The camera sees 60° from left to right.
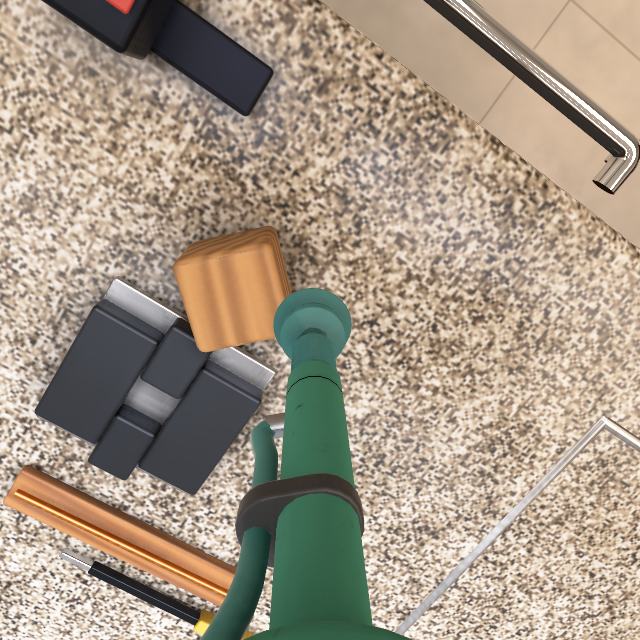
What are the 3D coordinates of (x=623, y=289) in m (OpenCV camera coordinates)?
(0.198, -0.020, 0.358)

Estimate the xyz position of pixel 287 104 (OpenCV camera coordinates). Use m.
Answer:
(-0.019, -0.124, 0.315)

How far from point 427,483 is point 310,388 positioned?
0.28 metres

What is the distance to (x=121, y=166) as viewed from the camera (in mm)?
325

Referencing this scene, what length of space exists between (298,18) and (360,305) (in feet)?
0.56

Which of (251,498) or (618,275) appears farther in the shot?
(618,275)

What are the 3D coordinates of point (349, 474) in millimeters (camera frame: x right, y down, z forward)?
(7, 36, 128)

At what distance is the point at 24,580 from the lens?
17.05 inches

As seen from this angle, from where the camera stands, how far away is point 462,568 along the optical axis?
1.427 ft

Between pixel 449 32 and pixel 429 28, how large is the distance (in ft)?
0.14

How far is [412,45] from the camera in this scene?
111.8cm

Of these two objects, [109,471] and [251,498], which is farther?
[109,471]

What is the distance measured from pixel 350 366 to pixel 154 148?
18.4 cm

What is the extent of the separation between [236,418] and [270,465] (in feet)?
0.74

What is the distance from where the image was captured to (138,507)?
0.41 m

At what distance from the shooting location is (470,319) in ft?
1.19

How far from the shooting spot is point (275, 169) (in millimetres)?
327

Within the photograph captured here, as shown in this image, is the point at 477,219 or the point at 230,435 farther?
the point at 230,435

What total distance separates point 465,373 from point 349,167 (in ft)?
0.52

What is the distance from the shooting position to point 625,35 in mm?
1119

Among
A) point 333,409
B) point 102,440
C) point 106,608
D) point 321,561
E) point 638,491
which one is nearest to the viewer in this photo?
point 321,561

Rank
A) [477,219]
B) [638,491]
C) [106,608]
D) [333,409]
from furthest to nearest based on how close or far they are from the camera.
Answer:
[106,608]
[638,491]
[477,219]
[333,409]

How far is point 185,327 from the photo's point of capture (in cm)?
34.2
